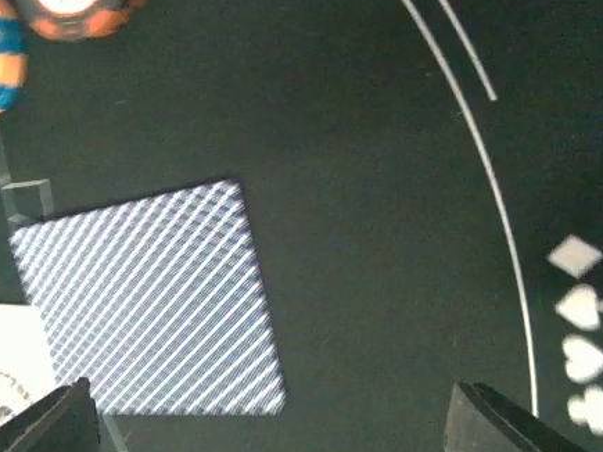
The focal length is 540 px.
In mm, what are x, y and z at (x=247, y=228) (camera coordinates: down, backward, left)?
(1, -138, 14)

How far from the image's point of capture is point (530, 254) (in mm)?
115

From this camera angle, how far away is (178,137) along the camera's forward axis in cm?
14.2

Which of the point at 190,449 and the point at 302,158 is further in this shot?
the point at 190,449

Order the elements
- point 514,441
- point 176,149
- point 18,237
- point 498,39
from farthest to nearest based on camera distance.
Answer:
point 18,237 > point 176,149 > point 498,39 > point 514,441

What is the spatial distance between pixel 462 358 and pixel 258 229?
0.185 feet

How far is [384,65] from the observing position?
0.393 ft

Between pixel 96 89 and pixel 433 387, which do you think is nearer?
pixel 433 387

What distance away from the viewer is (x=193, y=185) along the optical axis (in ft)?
0.47

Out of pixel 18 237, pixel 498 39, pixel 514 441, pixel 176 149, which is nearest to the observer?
pixel 514 441

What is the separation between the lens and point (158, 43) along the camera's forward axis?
140mm

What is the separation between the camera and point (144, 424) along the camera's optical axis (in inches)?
6.41

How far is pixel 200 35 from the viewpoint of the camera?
13.5 centimetres

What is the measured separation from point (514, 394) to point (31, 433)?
0.10m

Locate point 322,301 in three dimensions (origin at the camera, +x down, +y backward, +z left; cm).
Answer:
(1.8, -13.4, -0.5)

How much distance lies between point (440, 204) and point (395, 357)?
3.7 cm

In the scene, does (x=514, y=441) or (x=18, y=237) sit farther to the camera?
(x=18, y=237)

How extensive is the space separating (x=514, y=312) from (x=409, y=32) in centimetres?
6.3

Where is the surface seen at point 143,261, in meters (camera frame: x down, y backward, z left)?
(0.010, -0.152, 0.045)

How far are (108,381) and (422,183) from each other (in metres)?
0.11

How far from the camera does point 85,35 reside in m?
0.14

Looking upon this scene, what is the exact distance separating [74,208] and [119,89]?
4.0cm

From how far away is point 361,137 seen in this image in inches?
4.89
